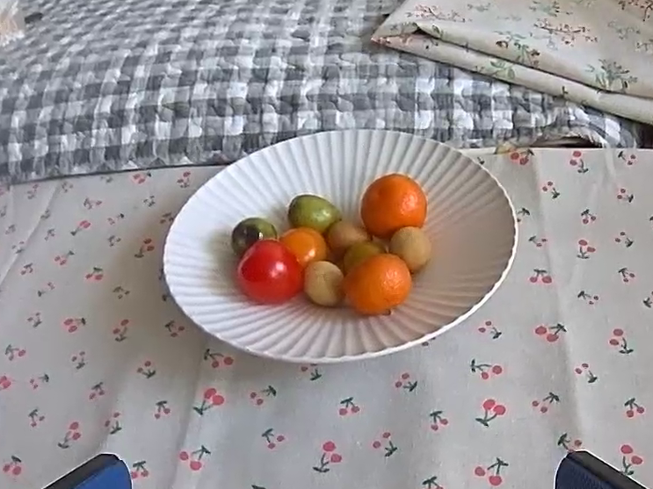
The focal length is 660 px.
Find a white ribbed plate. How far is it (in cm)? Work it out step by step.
Location: (473, 231)
Edge pixels: (164, 274), (514, 216)
Size in pixels = √((514 - 164)² + (274 - 216)²) = 355 px
True size ≈ 21.5 cm
Depth = focal length × true size / size in pixels = 660 × 21.5 / 355 = 40.0 cm
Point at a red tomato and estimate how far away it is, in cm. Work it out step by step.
Location: (267, 270)
Edge pixels: (246, 251), (292, 297)
Size in pixels = √((292 - 246)² + (297 - 251)²) = 65 px
True size ≈ 3.8 cm
Depth = focal length × true size / size in pixels = 660 × 3.8 / 65 = 38.6 cm
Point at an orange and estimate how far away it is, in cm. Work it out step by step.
Location: (395, 204)
Edge pixels: (360, 215), (423, 194)
Size in pixels = √((423 - 360)² + (215 - 194)²) = 66 px
True size ≈ 4.2 cm
Depth = focal length × true size / size in pixels = 660 × 4.2 / 66 = 42.0 cm
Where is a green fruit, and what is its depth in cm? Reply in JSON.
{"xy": [311, 212], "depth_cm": 42.2}
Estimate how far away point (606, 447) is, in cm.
31.3
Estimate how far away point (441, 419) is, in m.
0.337
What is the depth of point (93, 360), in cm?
39.7
